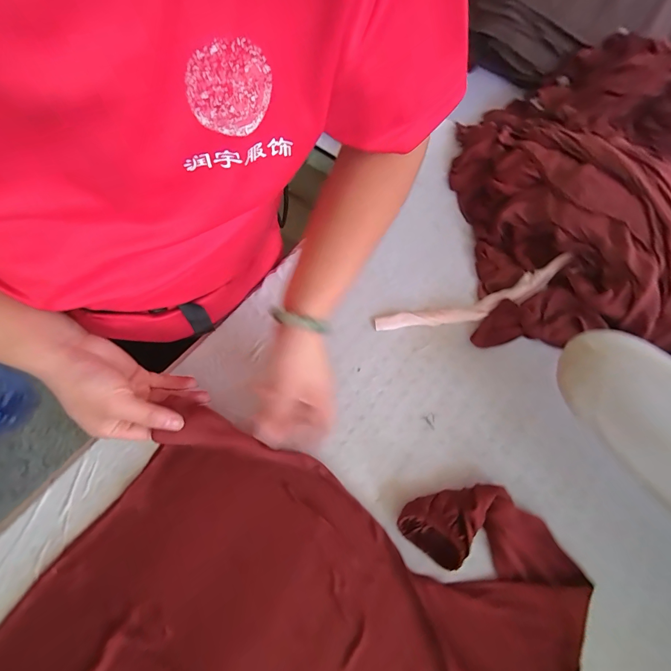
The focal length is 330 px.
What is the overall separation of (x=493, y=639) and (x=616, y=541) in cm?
19.4

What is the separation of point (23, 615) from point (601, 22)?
154.3 cm

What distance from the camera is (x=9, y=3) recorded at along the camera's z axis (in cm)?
13.1

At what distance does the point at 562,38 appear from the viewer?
874 millimetres

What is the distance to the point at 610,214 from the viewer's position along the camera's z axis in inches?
19.07

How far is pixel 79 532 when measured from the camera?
37.5 cm

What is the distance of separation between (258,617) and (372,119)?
1.606 ft

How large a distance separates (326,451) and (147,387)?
225 millimetres

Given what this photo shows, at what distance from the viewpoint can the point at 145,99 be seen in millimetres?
174

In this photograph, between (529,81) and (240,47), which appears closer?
(240,47)

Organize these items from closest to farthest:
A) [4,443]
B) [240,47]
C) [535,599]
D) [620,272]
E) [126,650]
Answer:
[240,47]
[126,650]
[535,599]
[620,272]
[4,443]

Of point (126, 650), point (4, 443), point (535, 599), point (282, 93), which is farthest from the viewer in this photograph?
point (4, 443)

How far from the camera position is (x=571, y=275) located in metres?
0.484

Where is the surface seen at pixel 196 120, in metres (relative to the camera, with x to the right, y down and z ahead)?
(-0.080, -0.124, 0.191)

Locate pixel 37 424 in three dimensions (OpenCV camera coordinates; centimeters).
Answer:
(-109.7, 32.6, 121.9)

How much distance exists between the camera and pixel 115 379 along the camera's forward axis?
0.318 meters

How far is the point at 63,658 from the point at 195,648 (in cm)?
13.0

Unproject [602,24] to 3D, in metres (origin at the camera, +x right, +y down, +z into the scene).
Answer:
(0.670, -0.782, 0.831)

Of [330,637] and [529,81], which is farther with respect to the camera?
[529,81]

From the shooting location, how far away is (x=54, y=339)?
12.03 inches

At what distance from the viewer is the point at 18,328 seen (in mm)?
294

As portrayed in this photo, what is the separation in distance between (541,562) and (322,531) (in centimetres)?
25.2

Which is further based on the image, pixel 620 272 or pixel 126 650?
pixel 620 272
